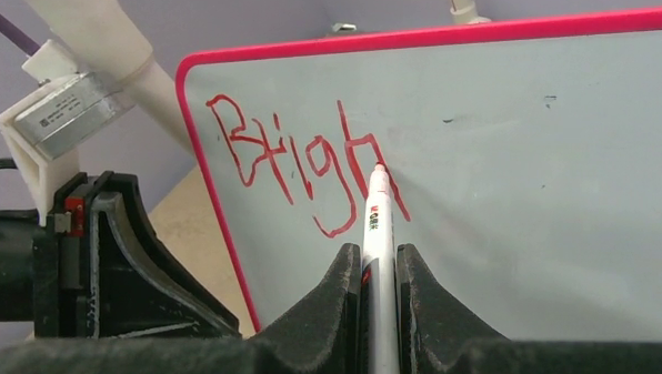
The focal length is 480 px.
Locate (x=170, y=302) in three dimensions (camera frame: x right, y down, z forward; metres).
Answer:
(-0.090, 0.065, 0.281)

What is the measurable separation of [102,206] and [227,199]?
0.070 m

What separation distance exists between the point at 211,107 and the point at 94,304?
0.389 feet

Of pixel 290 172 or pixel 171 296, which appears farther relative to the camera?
pixel 171 296

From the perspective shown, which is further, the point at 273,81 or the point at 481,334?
the point at 273,81

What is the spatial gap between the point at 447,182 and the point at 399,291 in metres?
0.095

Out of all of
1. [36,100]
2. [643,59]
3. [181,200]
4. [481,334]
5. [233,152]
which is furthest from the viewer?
[181,200]

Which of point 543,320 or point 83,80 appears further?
point 83,80

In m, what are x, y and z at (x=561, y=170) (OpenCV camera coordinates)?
(0.083, -0.006, 0.166)

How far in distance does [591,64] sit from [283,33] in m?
0.721

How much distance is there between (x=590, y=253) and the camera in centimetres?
17.1

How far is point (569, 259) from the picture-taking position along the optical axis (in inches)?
6.99

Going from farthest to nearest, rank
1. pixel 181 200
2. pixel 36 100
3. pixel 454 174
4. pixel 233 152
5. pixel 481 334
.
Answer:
pixel 181 200 > pixel 233 152 > pixel 36 100 > pixel 454 174 > pixel 481 334

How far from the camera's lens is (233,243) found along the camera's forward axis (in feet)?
1.039

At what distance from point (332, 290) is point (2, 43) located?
0.609 m

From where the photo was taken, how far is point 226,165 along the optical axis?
28.7cm

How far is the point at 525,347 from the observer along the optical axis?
32 mm

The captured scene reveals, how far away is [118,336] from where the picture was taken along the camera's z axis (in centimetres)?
27.4

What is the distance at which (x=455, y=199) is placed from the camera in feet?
0.654

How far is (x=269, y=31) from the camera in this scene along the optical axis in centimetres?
79.8

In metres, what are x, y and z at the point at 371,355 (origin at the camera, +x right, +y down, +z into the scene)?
(0.006, 0.026, 0.073)

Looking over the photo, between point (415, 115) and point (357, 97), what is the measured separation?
0.095ft

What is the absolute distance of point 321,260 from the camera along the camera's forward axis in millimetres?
270
